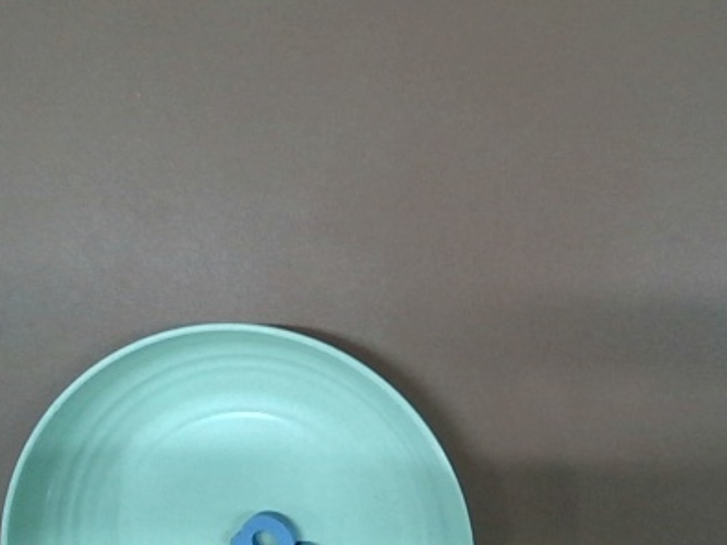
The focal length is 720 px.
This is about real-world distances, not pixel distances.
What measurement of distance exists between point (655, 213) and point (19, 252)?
0.921ft

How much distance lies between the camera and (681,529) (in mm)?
295

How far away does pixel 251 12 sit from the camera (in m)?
0.323

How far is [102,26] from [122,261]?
104 mm

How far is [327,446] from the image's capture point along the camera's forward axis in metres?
0.304

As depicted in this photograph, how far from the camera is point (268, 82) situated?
321mm

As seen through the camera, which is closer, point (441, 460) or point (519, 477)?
point (441, 460)

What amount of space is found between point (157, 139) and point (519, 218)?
0.532ft

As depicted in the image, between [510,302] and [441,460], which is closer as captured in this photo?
[441,460]

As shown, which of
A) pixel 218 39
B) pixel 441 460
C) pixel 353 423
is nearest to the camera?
pixel 441 460

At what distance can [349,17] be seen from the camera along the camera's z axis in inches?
12.55

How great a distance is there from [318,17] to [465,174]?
0.306 ft

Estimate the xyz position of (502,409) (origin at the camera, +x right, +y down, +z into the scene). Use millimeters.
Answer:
(60, 59, 304)

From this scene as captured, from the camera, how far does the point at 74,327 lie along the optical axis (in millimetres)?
325

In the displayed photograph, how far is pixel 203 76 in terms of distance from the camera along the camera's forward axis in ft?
1.063

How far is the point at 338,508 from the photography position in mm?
304

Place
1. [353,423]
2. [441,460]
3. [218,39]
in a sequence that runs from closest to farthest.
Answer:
1. [441,460]
2. [353,423]
3. [218,39]

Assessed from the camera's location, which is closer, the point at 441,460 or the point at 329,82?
the point at 441,460

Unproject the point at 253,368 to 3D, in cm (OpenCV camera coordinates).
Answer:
(-4.6, 4.1, 30.4)

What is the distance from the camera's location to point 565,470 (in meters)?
0.301

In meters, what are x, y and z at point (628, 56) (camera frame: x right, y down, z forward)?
(0.112, -0.091, 0.306)

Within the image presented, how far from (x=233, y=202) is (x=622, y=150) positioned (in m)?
0.169

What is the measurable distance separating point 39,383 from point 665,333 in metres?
0.278
